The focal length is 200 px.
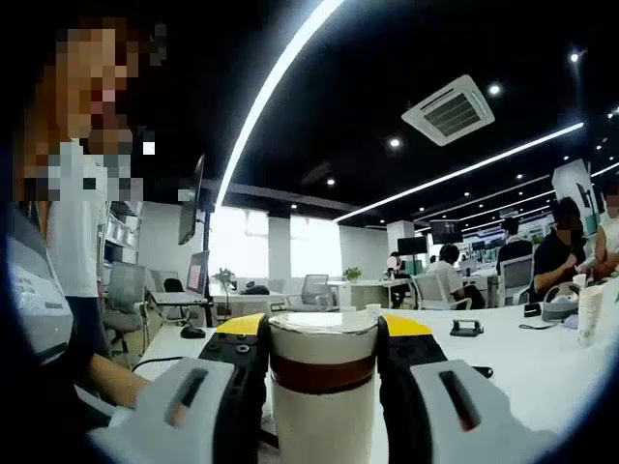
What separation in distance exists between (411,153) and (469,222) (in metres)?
4.167

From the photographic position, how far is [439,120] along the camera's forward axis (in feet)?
6.387

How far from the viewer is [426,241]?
361.9 cm

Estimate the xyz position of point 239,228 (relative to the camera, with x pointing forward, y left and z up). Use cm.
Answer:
(464.3, 189.3, -1.9)

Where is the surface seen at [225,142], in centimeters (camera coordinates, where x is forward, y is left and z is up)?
(268.7, 140.8, 129.6)

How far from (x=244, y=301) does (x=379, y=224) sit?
4905 millimetres

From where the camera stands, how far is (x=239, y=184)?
394.5cm

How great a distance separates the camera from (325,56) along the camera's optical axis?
5.017 feet

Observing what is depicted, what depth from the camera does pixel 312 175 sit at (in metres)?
3.859

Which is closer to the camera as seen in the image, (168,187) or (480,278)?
(480,278)

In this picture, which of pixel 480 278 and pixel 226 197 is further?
pixel 226 197

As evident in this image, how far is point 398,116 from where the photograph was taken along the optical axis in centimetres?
234.7

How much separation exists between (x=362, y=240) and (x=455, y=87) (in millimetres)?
4862

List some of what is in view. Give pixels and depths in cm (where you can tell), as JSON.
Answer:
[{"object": "dark phone", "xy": [485, 372]}, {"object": "cup lid", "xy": [323, 342], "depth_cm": 8.1}]

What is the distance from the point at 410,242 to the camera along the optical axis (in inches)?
148.89

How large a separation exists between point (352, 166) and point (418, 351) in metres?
3.749

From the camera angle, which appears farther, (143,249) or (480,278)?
(143,249)

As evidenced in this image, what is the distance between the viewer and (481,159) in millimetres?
2862
